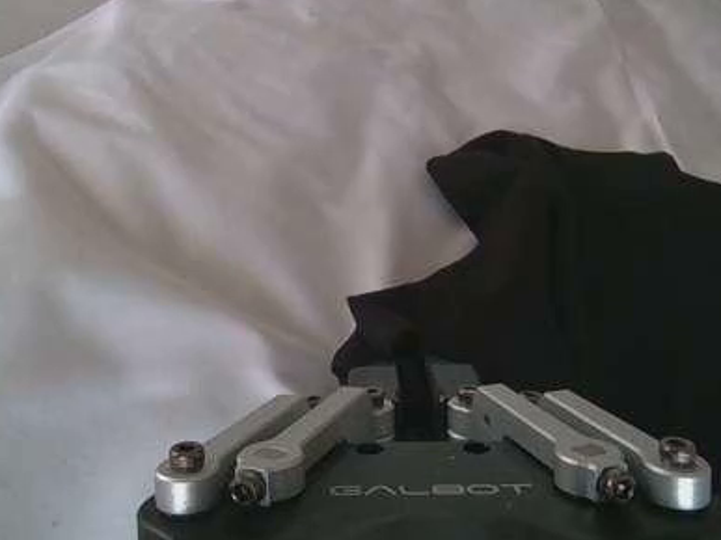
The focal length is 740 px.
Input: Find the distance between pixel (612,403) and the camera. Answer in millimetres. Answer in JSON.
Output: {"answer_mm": 256}
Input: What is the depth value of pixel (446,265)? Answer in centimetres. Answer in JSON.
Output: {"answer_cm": 32.9}
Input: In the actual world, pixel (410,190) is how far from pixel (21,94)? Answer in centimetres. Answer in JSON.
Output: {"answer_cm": 19.2}
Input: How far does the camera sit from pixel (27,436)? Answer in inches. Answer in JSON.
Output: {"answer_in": 7.6}
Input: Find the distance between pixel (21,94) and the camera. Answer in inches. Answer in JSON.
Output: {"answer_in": 13.5}
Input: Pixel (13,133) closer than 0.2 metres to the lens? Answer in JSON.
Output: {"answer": false}
